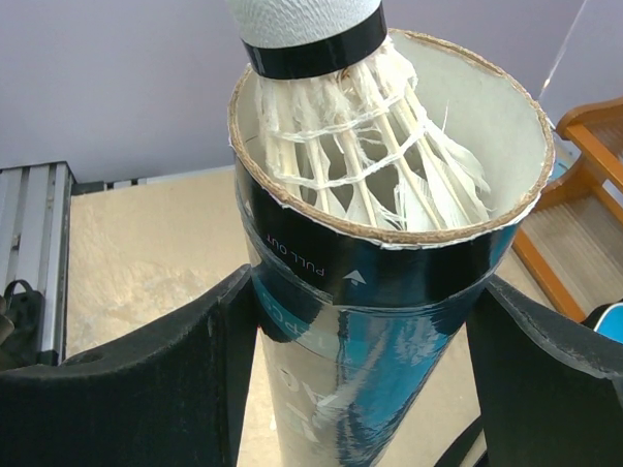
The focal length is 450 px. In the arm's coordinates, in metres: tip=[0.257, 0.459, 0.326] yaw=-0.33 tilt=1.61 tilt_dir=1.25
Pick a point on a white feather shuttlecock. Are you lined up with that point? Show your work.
White feather shuttlecock: at (335, 126)
Where the gripper would land, going straight down: below the picture
Gap right in the picture ≈ -0.012 m
Gap up in the picture ≈ -0.020 m, after correcting for the viewing angle (in raw pixels, the point is above the landing spot)
Picture right, in the arm's axes = (cos(yaw), sin(yaw)) = (cos(-0.33), sin(-0.33)) = (0.946, -0.324)
Picture up, in the arm's axes = (-sin(yaw), cos(yaw)) = (0.324, 0.946)
Move = gap right × picture right + gap up × picture up = -0.012 × (0.946, -0.324) + (-0.020) × (0.324, 0.946) = (-0.018, -0.015) m
New position = tip + move = (0.257, 0.459) + (-0.018, -0.015) = (0.239, 0.444) m
Distance to move = √((-0.018)² + (-0.015)²) = 0.023 m
Lined up (within 0.02 m)? 0.023 ≥ 0.02, so no
